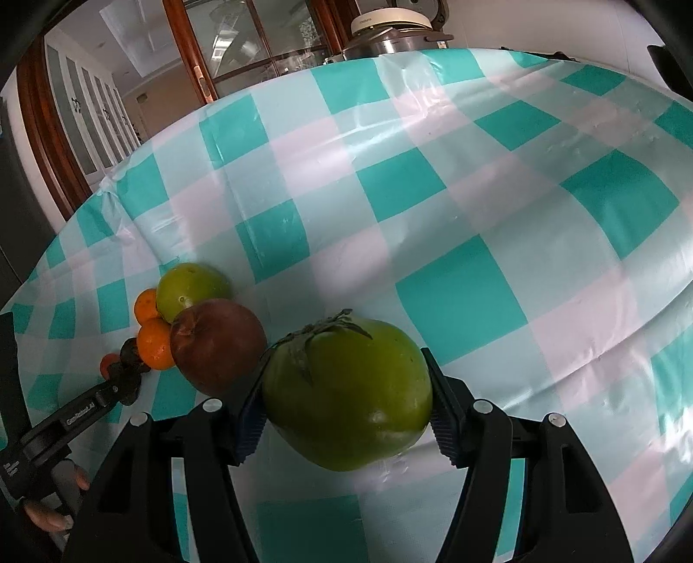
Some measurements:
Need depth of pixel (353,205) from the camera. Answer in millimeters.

203 mm.

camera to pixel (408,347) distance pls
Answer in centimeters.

9.1 cm.

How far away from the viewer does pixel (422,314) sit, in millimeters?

141 mm.

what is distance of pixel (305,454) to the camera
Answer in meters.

0.081 m.

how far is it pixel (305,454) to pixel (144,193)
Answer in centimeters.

26.9 cm.

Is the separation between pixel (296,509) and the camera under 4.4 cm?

No.

